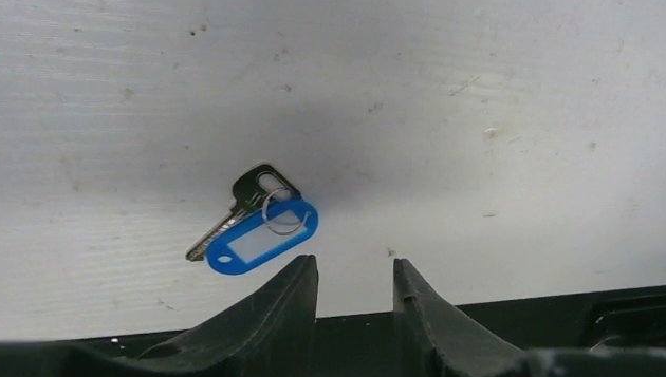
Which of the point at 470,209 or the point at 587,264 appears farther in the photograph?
the point at 587,264

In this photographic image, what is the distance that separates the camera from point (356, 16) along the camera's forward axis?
0.156 metres

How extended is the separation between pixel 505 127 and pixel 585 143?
4.5cm

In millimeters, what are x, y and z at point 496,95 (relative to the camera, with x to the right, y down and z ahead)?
(66, -37, 181)

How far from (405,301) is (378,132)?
0.094 meters

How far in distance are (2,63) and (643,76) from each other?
23.9cm

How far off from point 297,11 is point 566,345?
0.260 m

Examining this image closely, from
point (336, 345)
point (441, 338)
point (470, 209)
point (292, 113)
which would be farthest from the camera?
point (336, 345)

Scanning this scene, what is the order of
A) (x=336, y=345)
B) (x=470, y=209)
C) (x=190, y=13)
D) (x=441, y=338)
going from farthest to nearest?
(x=336, y=345)
(x=470, y=209)
(x=190, y=13)
(x=441, y=338)

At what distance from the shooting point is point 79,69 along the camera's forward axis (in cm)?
14.7

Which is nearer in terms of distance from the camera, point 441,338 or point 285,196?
point 441,338

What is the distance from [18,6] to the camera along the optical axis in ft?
0.449

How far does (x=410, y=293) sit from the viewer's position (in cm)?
10.0

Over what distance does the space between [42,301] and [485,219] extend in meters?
0.191

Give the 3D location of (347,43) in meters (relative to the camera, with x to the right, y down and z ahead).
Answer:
(0.005, -0.050, 0.160)

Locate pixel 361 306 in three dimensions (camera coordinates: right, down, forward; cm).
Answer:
(1.4, 5.9, 22.4)

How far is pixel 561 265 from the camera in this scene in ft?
0.795

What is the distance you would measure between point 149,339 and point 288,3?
0.153 meters

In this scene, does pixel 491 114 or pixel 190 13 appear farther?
pixel 491 114

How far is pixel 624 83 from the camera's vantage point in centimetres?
19.2

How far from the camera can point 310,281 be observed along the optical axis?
4.91 inches

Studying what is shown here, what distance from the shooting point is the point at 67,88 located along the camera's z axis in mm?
149

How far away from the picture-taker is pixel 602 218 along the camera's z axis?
0.757 ft
